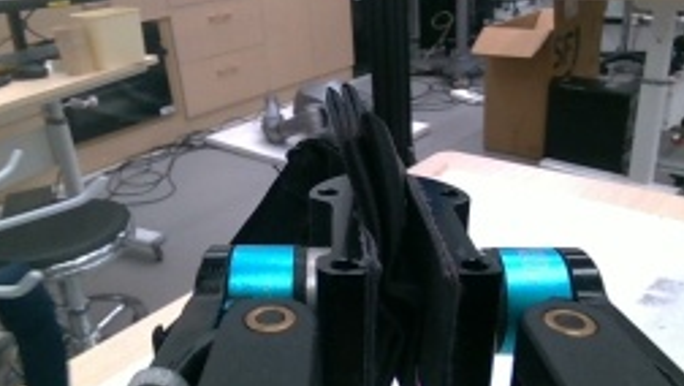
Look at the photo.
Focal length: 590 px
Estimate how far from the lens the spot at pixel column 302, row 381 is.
6.0 cm
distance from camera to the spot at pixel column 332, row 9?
358.3 cm
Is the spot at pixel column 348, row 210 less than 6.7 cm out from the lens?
no
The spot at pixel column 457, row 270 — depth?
8.1 cm
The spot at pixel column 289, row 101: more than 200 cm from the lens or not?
yes
